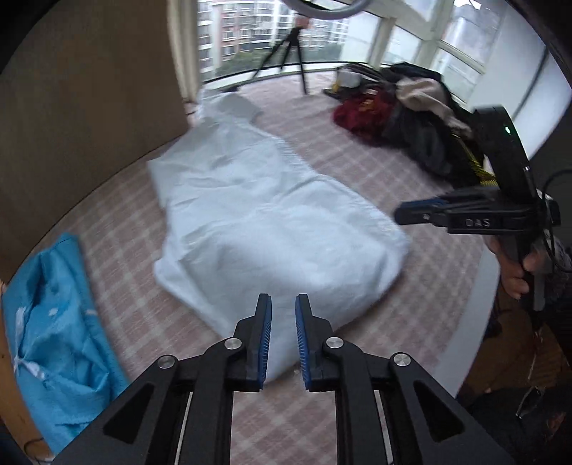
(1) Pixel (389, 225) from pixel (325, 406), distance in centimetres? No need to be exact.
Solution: roughly 22cm
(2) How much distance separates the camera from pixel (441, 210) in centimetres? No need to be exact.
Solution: roughly 14cm
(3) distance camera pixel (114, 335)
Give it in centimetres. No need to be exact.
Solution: roughly 18cm
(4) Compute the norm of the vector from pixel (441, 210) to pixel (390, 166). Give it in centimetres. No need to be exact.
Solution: roughly 24cm
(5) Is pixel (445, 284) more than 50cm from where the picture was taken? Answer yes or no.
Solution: no
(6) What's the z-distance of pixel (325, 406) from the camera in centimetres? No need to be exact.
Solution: roughly 18cm
